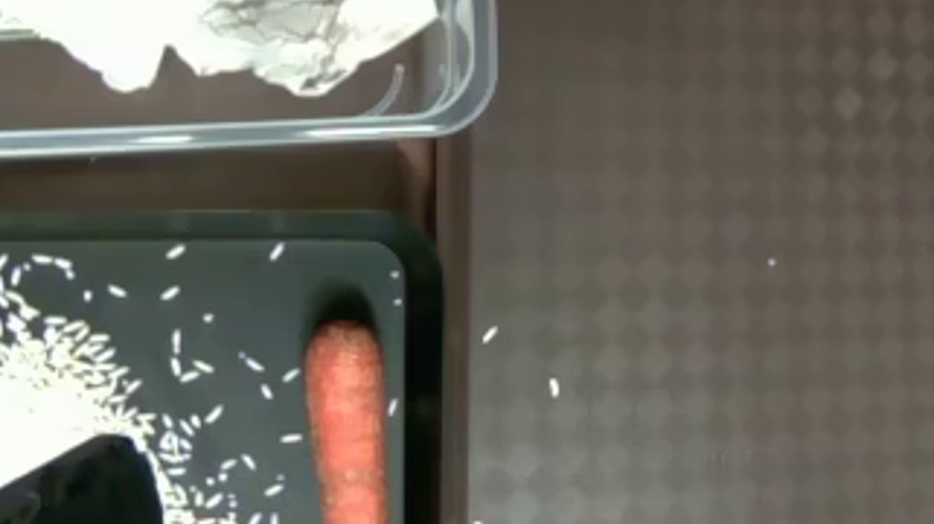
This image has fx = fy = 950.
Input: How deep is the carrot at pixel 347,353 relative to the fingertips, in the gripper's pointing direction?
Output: 187 millimeters more.
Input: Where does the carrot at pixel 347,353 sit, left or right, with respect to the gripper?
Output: Left, as far as I can tell.
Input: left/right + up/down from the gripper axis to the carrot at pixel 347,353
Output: Shift 79 millimeters left and 132 millimeters down.
